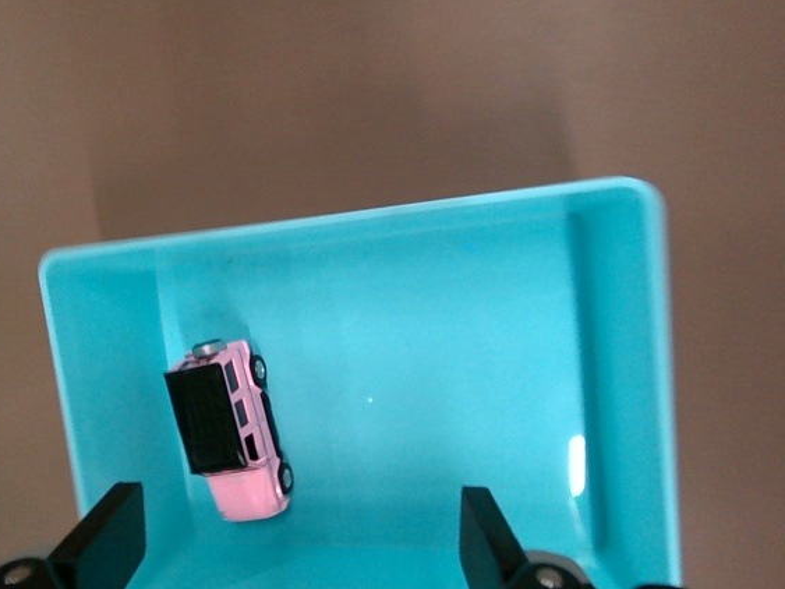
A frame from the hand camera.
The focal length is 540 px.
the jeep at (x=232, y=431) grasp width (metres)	0.062
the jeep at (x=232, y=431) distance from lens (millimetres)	346
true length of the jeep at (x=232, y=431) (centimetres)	12.6
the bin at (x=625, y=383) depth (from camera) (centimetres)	29.0
